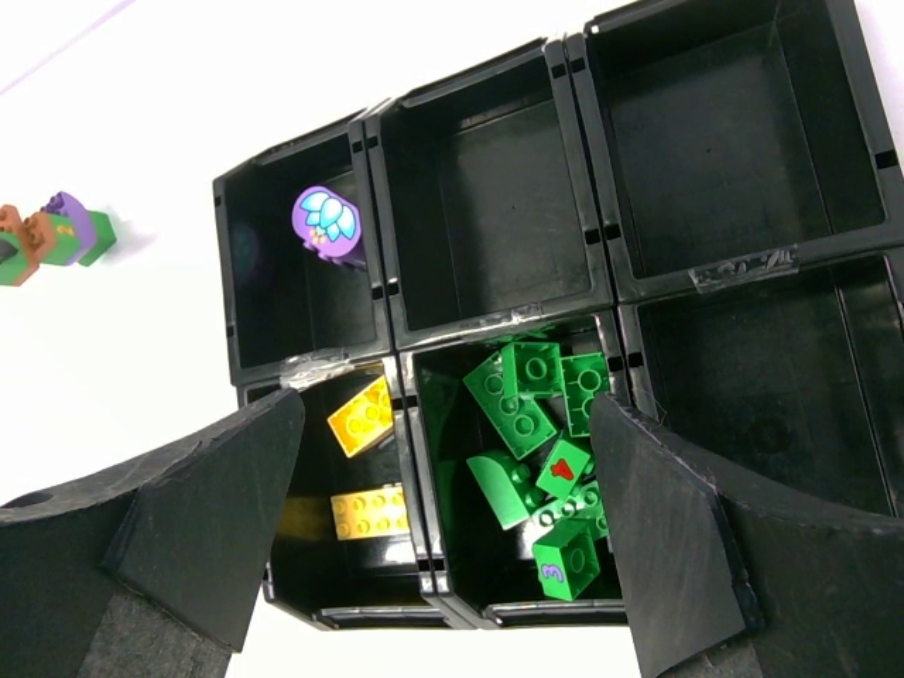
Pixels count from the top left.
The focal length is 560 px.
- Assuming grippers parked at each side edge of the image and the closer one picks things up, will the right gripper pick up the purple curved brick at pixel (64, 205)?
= no
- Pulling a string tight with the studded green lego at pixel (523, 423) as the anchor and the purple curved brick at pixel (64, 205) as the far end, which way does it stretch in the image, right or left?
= left
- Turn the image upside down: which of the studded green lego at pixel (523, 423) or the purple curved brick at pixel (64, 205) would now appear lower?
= the purple curved brick
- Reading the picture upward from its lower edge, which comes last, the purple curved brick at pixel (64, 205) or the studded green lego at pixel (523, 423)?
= the purple curved brick
